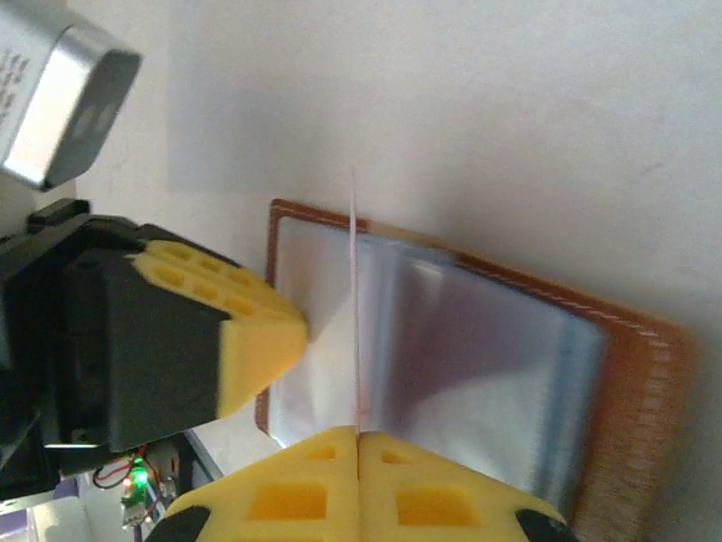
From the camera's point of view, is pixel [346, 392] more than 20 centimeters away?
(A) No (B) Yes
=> (A) No
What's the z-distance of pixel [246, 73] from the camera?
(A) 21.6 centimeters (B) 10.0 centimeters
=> (A) 21.6 centimeters
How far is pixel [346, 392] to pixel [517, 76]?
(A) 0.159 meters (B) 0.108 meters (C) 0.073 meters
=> (B) 0.108 meters
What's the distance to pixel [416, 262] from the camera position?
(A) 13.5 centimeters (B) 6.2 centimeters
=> (A) 13.5 centimeters
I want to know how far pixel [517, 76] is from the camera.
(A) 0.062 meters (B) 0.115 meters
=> (B) 0.115 meters
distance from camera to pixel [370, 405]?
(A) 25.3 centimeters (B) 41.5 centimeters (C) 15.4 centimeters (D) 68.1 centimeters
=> (C) 15.4 centimeters
